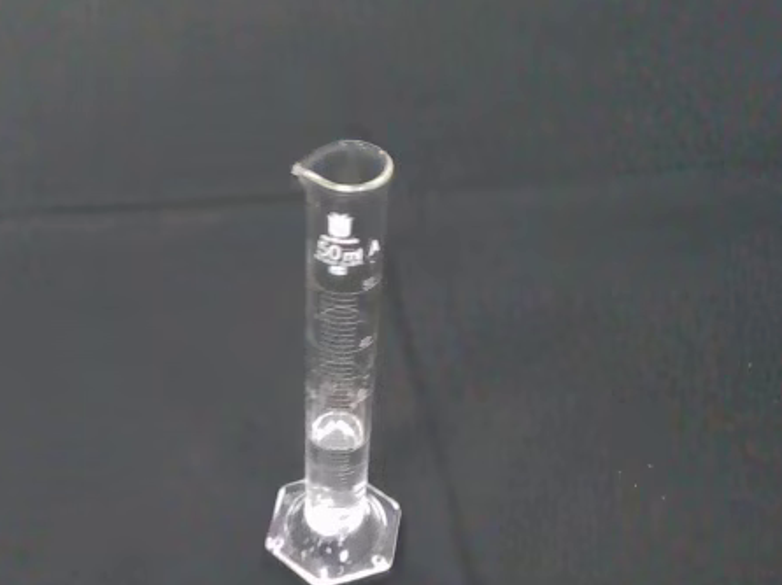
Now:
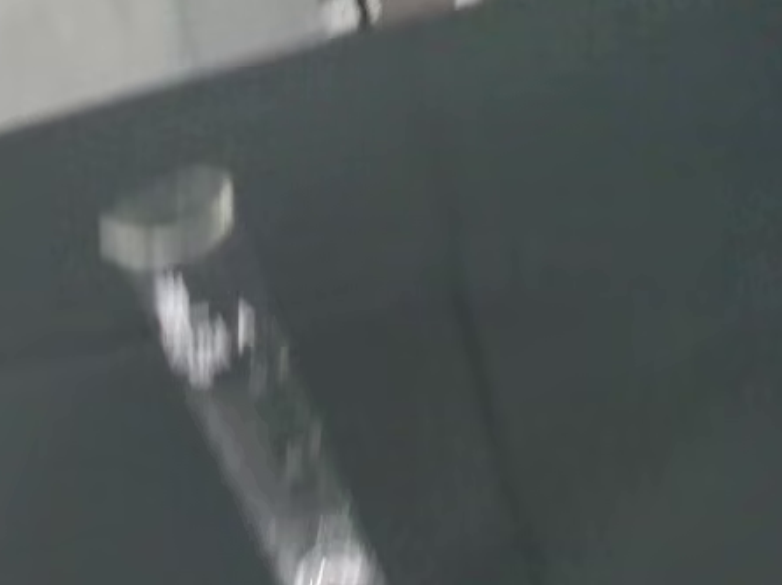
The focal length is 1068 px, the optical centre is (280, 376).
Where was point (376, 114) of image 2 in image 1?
[297, 47]
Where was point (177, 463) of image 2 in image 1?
[146, 327]
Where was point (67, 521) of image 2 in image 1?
[51, 360]
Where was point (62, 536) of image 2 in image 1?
[49, 372]
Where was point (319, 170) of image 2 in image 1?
[249, 89]
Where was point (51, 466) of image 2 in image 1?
[28, 312]
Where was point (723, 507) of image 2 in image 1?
[565, 419]
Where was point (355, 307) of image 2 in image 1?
[289, 221]
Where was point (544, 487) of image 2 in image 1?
[442, 389]
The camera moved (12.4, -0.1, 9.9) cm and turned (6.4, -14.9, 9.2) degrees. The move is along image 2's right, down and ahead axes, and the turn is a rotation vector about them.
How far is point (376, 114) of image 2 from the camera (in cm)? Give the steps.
Same point in image 1: (297, 47)
Lens distortion: small
Without the rotation = (297, 47) rotated by (-6.4, 14.9, -9.2) degrees = (532, 145)
Shift in x = 532 - 376 = 156 px
Pixels from centre = 532 - 280 = 252 px
Depth = (focal length · move right - pixels from centre · move ahead) / shift = (1068 · 12.4 - 252 · 9.9) / 156 = (13243.2 - 2494.8) / 156 = 10748.4 / 156 = 68.9 cm
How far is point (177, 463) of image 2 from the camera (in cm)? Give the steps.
Same point in image 1: (146, 327)
Lens distortion: small
Without the rotation = (146, 327) rotated by (-6.4, 14.9, -9.2) degrees = (428, 446)
Shift in x = 428 - 177 = 251 px
Pixels from centre = 428 - 280 = 148 px
Depth = (focal length · move right - pixels from centre · move ahead) / shift = (1068 · 12.4 - 148 · 9.9) / 251 = (13243.2 - 1465.2) / 251 = 11778 / 251 = 46.9 cm
